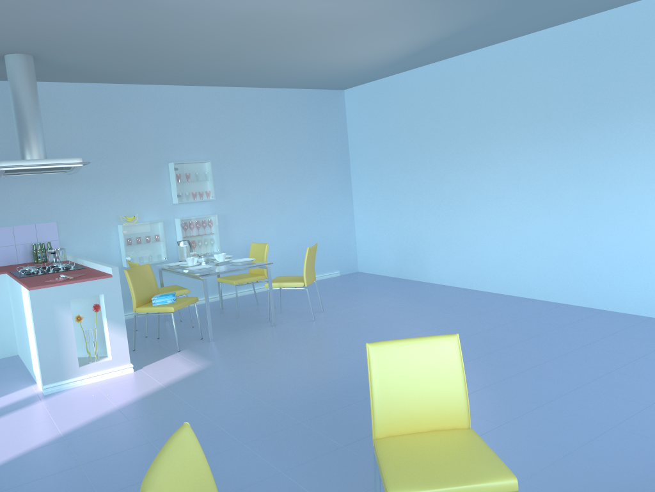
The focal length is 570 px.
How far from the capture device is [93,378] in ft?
13.4

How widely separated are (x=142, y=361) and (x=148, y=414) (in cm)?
118

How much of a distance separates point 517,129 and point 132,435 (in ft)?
14.1

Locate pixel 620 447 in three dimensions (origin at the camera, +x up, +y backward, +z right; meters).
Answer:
(-0.90, -2.55, 1.32)

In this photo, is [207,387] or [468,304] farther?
[468,304]

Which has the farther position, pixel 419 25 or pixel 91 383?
pixel 419 25

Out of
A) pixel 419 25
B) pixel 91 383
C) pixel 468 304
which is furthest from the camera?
pixel 468 304

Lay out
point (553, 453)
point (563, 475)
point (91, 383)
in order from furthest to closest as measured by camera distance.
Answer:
1. point (91, 383)
2. point (553, 453)
3. point (563, 475)

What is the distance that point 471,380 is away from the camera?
3503mm

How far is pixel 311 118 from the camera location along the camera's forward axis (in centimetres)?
742

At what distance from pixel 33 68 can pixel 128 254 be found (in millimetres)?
2073

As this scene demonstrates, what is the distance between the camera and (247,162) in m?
6.92

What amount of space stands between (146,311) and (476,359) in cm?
270

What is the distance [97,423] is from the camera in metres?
3.34

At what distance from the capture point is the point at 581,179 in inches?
193

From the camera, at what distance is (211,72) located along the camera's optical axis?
5841 millimetres

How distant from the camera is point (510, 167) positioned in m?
5.51

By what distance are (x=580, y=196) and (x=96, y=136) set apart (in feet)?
15.6

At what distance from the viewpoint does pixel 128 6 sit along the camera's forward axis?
362cm

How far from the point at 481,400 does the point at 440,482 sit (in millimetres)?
1601

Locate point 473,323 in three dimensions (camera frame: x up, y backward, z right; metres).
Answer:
(-0.66, -4.79, 1.23)

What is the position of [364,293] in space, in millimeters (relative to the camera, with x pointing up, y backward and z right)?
(-535, -6460, 426)

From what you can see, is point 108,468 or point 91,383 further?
point 91,383
